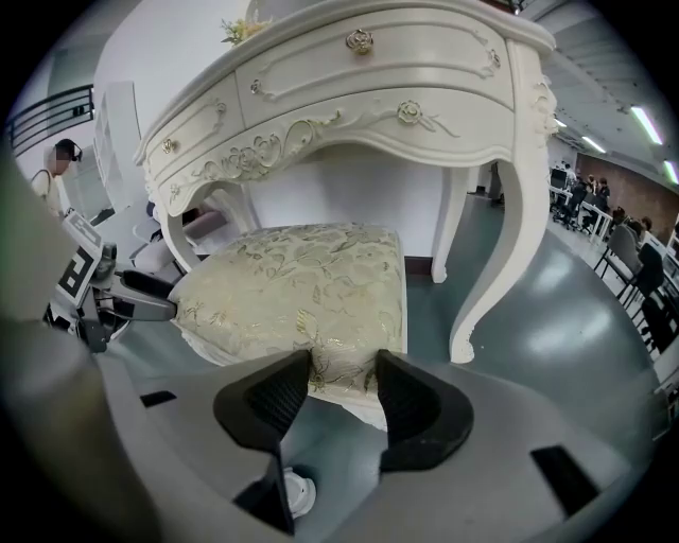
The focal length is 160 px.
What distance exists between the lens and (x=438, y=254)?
59.2 centimetres

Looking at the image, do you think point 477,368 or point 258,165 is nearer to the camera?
point 258,165

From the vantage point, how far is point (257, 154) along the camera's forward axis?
0.666 ft

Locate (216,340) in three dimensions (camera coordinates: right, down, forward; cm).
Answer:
(-10.2, 5.5, 10.9)

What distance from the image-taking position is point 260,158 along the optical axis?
0.680ft

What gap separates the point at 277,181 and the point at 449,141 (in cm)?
69.5

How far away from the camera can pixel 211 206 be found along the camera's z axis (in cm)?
65.6

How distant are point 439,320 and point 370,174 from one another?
612 mm

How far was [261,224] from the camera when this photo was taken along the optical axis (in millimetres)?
802

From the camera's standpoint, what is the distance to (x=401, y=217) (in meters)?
0.620

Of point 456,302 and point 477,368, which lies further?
point 456,302

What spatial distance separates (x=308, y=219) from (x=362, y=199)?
26.9cm

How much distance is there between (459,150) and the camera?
13.3cm

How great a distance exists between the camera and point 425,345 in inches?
18.87

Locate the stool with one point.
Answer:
(297, 293)

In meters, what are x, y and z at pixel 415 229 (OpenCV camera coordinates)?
(0.324, -0.193, 0.636)

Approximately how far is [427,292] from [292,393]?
2.329ft

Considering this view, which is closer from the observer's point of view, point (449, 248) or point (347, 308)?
point (347, 308)
